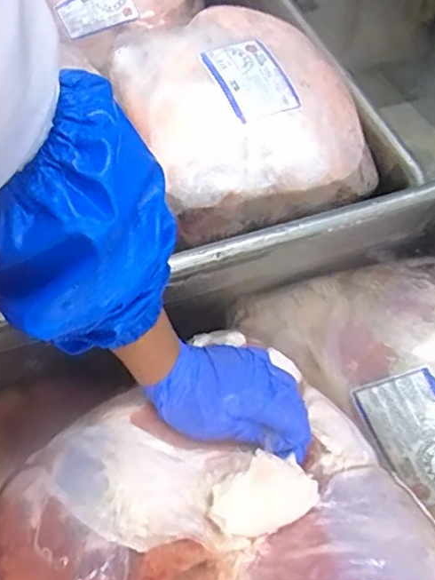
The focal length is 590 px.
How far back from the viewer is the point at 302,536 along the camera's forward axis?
43.6 centimetres

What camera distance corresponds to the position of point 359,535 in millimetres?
442

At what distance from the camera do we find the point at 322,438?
489mm

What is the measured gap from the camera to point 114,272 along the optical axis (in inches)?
13.68

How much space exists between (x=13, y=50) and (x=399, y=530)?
40.6cm

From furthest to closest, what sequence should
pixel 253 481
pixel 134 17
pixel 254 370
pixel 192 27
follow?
pixel 134 17 → pixel 192 27 → pixel 254 370 → pixel 253 481

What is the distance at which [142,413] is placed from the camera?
0.46 m

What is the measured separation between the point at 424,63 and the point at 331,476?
1.47m

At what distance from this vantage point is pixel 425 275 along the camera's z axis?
2.024 feet

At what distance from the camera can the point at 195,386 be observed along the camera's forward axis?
1.434 feet

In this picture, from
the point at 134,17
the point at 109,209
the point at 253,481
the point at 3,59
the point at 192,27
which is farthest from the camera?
the point at 134,17

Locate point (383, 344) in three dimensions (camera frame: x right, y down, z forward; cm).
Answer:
(15.0, 4.7, 57.4)

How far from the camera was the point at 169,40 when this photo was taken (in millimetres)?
659

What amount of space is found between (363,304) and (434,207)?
0.399 ft

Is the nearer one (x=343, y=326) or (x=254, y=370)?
(x=254, y=370)

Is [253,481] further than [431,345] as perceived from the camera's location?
No

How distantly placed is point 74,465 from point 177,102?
0.38 m

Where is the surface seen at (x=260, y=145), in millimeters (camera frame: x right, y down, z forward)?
(44, -152, 608)

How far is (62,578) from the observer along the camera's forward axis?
374mm

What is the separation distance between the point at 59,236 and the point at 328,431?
292mm

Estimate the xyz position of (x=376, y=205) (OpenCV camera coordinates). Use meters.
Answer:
(0.148, -0.081, 0.568)

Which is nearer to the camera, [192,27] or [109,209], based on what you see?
[109,209]

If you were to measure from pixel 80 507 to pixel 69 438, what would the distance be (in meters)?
0.06
